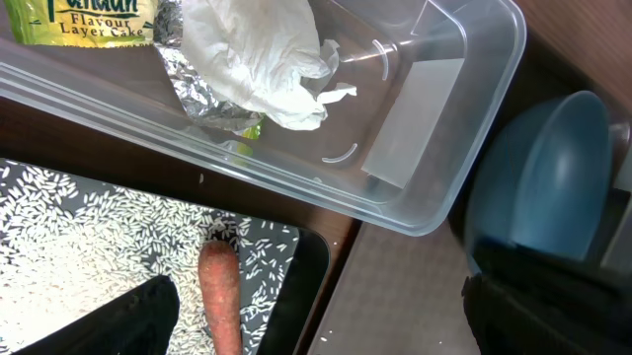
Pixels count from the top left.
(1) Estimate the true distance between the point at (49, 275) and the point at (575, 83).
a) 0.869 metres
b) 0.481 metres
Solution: b
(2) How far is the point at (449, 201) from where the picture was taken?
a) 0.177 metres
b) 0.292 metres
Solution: a
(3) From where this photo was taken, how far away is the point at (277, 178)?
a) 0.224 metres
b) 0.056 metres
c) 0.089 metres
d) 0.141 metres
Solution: d
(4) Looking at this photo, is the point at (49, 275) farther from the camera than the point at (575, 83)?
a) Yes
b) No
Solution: b
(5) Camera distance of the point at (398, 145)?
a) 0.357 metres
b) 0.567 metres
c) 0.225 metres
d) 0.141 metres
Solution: c
